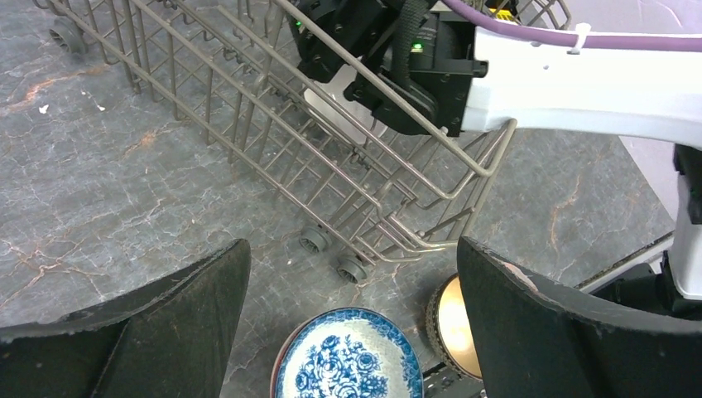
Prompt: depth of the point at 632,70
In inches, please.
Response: Approximately 8.4 inches.

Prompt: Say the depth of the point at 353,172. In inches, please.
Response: Approximately 18.0 inches.

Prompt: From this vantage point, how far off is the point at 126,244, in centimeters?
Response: Approximately 33.4 centimeters.

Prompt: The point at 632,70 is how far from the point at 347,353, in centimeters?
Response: Approximately 29.4 centimeters.

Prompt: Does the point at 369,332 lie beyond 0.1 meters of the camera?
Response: Yep.

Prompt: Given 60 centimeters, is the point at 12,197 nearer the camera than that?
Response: Yep.

